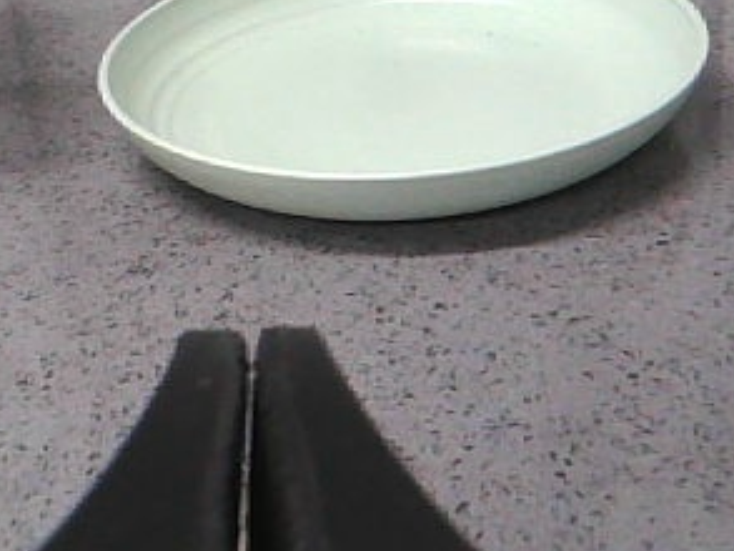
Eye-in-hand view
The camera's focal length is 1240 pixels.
Camera-to-point 404,346 range?
Answer:
Its depth is about 31.4 cm.
What distance separates point 392,159 from point 316,86?
Answer:
Close to 6.1 cm.
distance camera point 38,349
Answer:
Estimated at 32.2 cm.
